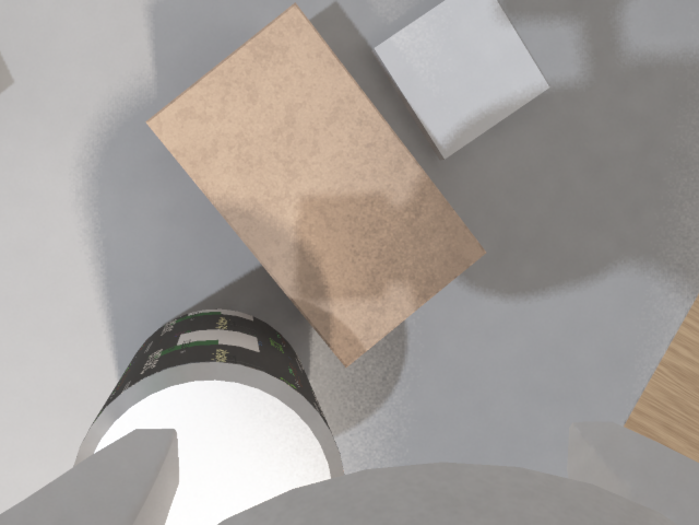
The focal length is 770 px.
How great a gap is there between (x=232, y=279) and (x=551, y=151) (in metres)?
0.142

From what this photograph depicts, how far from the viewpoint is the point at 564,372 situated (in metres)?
0.334

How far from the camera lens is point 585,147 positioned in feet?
1.073

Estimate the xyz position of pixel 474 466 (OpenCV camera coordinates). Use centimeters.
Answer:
(1.0, 1.6, 6.3)

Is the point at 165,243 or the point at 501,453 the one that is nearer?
the point at 165,243

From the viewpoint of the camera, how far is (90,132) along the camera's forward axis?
11.66 inches

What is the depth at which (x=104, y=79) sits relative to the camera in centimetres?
29.5

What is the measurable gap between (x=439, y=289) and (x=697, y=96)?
15.6 cm

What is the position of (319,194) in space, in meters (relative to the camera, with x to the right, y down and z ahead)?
(-0.010, -0.023, 0.256)

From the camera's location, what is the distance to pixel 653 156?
33.2cm

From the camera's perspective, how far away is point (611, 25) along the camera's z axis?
0.325 m

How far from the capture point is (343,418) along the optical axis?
320mm

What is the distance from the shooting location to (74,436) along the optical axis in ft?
0.998

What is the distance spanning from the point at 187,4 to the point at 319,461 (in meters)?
0.186

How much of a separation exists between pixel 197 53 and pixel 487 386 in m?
0.180
